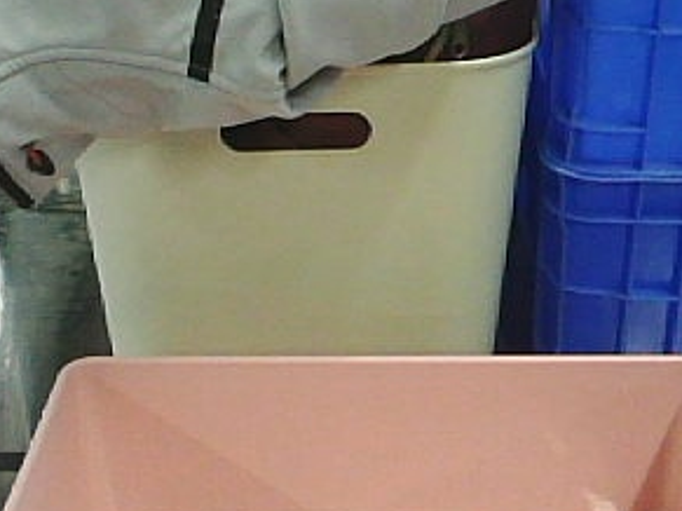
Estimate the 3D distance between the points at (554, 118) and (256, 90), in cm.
22.0
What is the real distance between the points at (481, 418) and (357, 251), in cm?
11.3
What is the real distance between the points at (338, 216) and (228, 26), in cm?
17.0
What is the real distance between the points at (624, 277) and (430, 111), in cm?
15.7
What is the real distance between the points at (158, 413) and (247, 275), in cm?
9.0
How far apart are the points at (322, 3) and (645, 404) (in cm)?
26.5
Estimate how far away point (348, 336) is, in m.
0.652
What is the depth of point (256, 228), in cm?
61.7
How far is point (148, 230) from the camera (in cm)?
61.3
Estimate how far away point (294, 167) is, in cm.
60.2
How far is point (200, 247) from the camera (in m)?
0.618
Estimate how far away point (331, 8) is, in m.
0.477
